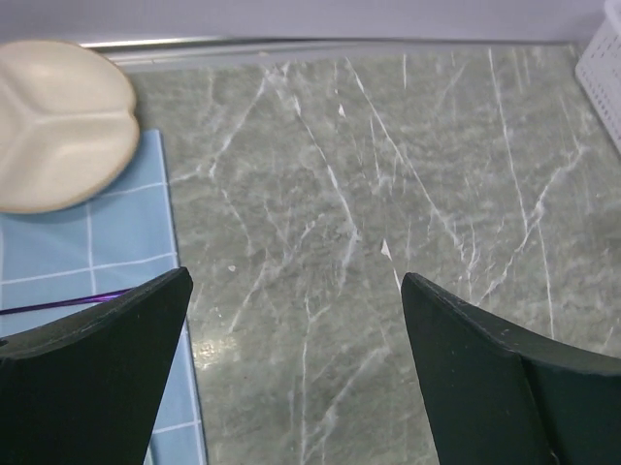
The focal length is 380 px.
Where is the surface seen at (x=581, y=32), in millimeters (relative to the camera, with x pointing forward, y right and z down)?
(636, 461, -343)

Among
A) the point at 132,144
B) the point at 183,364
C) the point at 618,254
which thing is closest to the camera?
the point at 183,364

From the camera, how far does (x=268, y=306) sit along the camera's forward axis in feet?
1.315

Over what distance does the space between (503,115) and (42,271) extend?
0.614 metres

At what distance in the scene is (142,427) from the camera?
110mm

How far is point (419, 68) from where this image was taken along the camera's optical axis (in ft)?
1.821

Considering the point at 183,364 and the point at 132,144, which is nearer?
the point at 183,364

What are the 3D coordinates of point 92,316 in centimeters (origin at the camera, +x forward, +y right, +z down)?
(9.4, -5.4, 2.0)

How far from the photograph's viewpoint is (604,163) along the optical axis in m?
0.552

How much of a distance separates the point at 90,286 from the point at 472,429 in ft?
1.267

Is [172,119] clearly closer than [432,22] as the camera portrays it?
Yes

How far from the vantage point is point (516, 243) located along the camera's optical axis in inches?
18.87

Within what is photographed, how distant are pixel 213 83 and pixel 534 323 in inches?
19.36

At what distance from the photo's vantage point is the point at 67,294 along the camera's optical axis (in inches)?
14.56

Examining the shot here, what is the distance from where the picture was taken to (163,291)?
124mm

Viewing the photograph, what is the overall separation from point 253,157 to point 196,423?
29.2 centimetres

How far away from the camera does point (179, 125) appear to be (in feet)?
1.496

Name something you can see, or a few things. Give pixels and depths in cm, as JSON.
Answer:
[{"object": "cream plate", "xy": [53, 120], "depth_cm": 39.9}, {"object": "blue mat", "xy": [86, 252], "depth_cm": 38.6}]
